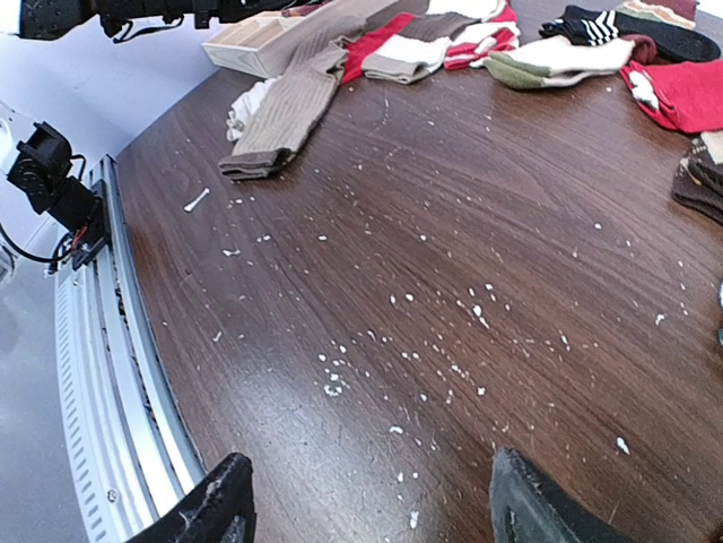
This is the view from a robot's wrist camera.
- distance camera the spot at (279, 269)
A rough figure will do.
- Roughly 0.27 metres
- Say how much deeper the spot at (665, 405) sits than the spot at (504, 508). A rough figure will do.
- Roughly 0.06 metres
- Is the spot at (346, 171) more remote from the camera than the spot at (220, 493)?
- Yes
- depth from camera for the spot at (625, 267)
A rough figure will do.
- Roughly 0.18 metres
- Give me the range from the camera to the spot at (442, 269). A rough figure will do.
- Roughly 0.22 metres
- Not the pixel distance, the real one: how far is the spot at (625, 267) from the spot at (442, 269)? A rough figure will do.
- Roughly 0.11 metres
